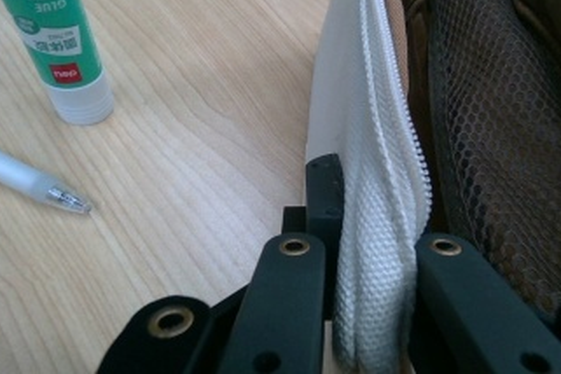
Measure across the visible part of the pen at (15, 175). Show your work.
True size ~ 1.1 cm
Edges: (10, 188), (22, 163)
Size in pixels = sqrt((22 - 10)**2 + (188 - 163)**2) = 28 px
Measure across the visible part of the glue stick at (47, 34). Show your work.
True size ~ 2.4 cm
Edges: (26, 45), (84, 16)
Size in pixels = sqrt((84 - 26)**2 + (45 - 16)**2) = 65 px
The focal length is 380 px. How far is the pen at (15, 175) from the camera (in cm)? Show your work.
Depth = focal length * true size / size in pixels = 380 * 1.1 / 28 = 14.9 cm
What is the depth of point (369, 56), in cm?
8.2
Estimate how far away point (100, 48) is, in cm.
21.4
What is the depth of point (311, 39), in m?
0.26
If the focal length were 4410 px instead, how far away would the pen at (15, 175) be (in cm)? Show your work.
Depth = focal length * true size / size in pixels = 4410 * 1.1 / 28 = 173.2 cm
